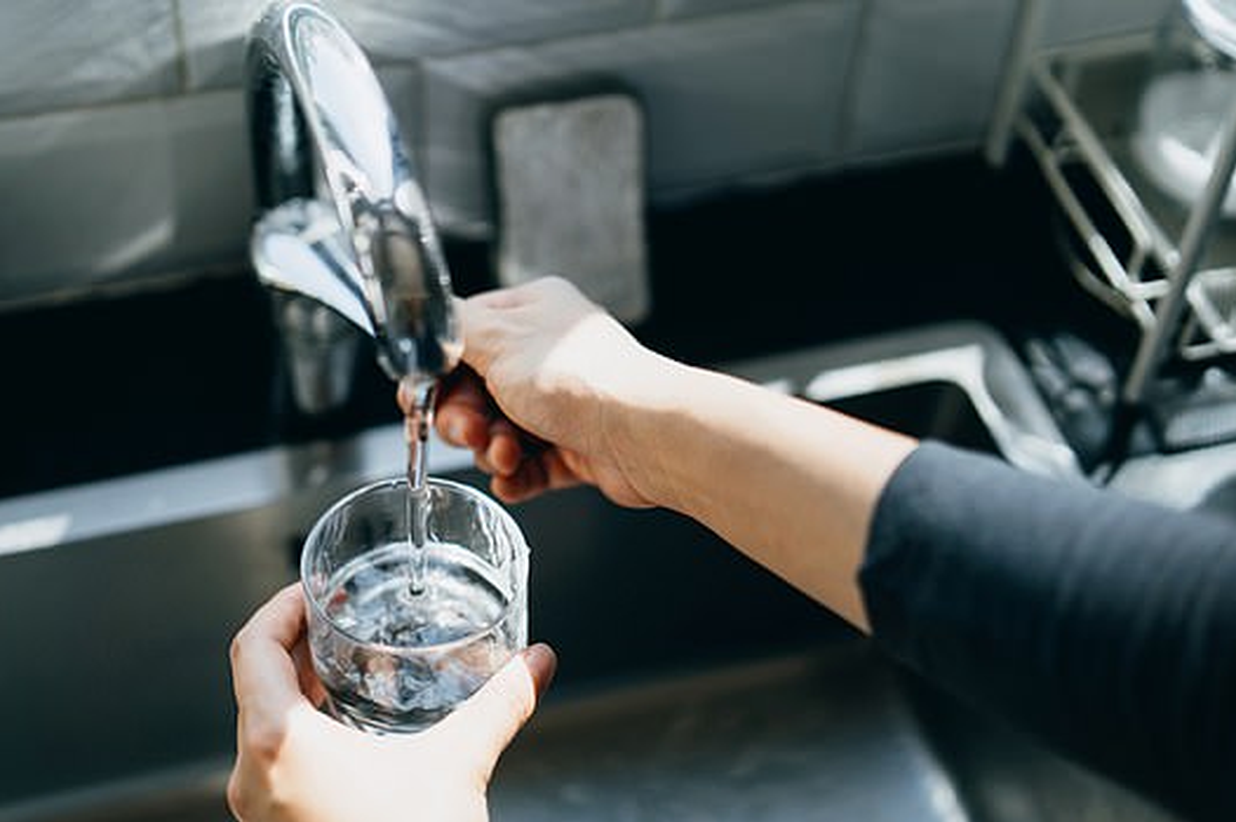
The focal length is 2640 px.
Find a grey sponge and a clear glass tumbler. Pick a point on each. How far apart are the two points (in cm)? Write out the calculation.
Grey sponge: pixel (574, 198), depth ≈ 117.1 cm
Clear glass tumbler: pixel (412, 602), depth ≈ 100.0 cm
Difference in the image plane ≈ 18.5 cm
Depth difference = 117.1 − 100.0 = 17.1 cm
Distance = √(difference in the image plane² + depth difference²) = √(18.5² + 17.1²) = 25.2 cm
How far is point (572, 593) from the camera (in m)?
1.184
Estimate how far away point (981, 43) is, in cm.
123.7
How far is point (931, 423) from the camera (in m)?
1.184
